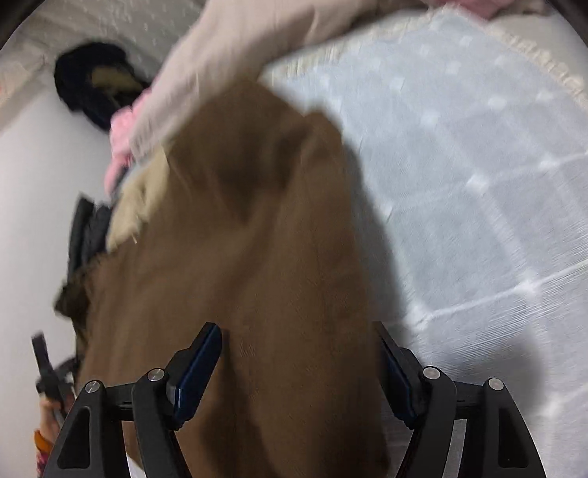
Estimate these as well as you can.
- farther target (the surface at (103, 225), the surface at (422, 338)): the surface at (103, 225)
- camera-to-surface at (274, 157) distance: 17.3 cm
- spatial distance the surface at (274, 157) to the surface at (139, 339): 19.5 cm
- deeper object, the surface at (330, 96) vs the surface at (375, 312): the surface at (330, 96)
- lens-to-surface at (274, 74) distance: 34.0 cm
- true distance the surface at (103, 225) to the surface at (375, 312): 61.0 cm
